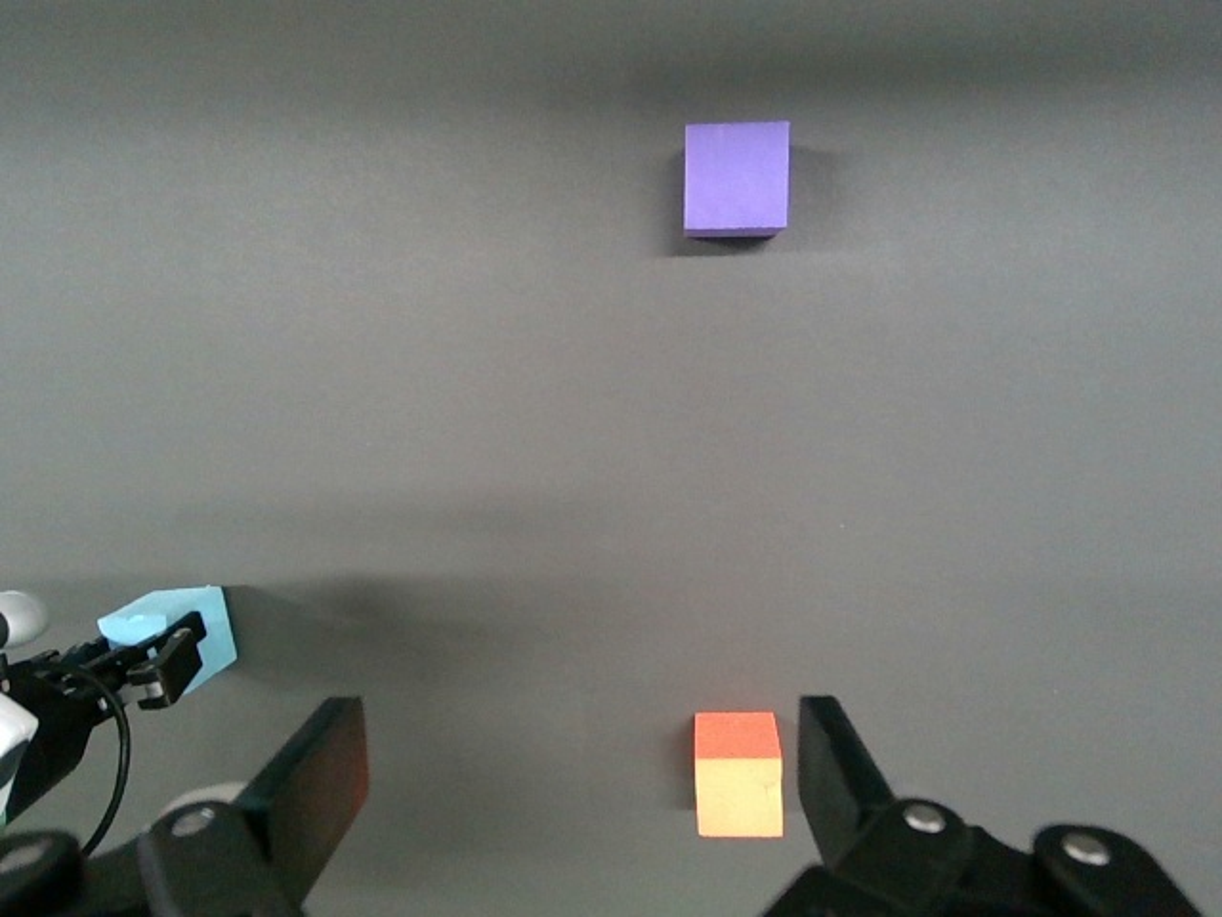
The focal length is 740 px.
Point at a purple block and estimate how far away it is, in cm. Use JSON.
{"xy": [736, 182], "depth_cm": 44.9}
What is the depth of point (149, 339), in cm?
56.1
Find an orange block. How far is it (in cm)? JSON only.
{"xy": [736, 744], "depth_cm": 54.0}
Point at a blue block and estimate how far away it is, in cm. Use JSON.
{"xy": [142, 619], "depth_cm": 51.7}
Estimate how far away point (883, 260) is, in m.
0.50
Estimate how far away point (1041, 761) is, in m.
0.56
